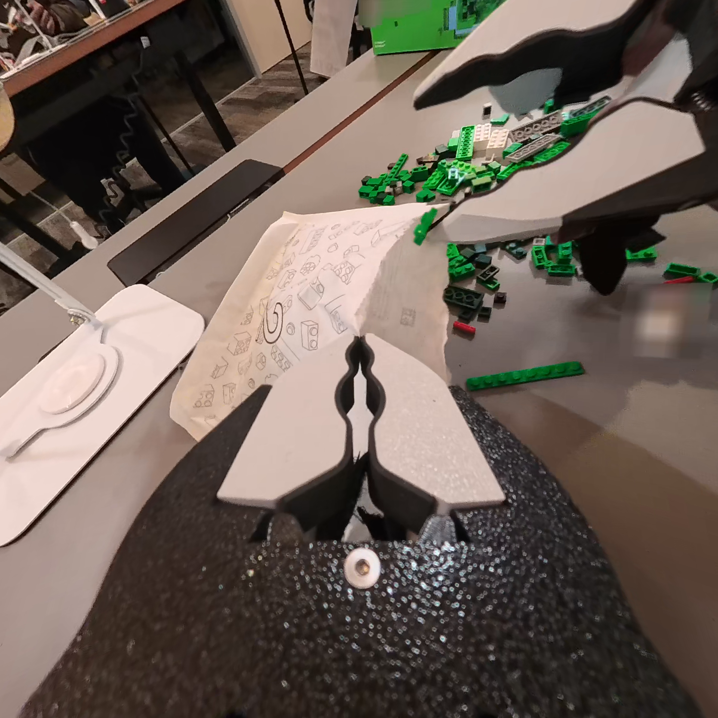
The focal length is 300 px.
Let me know whether the small green brick seen at [424, 229] is farther from the camera than 9.1 centimeters.
Answer: yes
Which object lies further away from the lens, the long green studded plate seen at [524, 375] or the surface at [481, 294]?
Answer: the surface at [481, 294]
what depth is the grey tabletop seen at [582, 447] at
Answer: 16.0 centimeters
